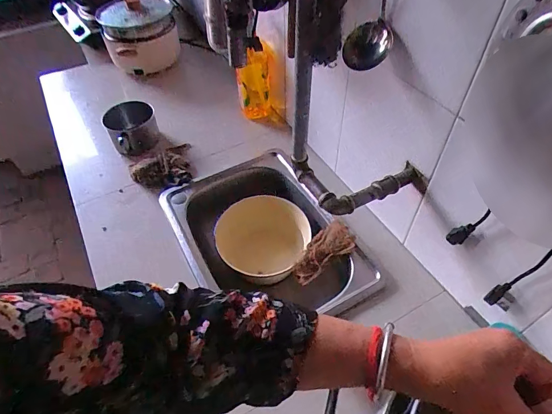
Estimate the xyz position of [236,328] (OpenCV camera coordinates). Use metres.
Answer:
(-0.033, 0.102, 0.310)

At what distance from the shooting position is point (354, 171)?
1032 millimetres

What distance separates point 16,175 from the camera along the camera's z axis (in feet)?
5.85

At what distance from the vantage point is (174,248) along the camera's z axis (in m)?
0.87

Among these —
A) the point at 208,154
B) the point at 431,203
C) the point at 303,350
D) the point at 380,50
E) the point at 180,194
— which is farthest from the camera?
the point at 208,154

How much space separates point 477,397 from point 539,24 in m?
0.37

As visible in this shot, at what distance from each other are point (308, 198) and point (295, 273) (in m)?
0.21

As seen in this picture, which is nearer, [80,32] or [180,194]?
[180,194]

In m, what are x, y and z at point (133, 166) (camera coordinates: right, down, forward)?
(-0.362, -0.102, 0.942)

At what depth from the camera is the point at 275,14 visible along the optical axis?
2.793 feet

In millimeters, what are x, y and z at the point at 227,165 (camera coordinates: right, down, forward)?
(-130, -111, 987)

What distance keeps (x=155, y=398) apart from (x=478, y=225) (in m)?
0.53

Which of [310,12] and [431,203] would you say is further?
[431,203]

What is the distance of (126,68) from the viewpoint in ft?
4.04

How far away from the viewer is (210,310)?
0.32 m

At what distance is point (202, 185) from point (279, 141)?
0.767ft

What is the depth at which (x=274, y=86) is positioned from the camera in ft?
3.61

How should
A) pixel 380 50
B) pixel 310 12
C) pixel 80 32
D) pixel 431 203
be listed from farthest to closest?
pixel 80 32 → pixel 431 203 → pixel 380 50 → pixel 310 12

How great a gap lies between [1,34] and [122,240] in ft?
3.59

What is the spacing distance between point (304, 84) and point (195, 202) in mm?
455

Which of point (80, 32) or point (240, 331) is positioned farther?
point (80, 32)

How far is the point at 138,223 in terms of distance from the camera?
875mm

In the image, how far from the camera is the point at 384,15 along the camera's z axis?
0.59 meters
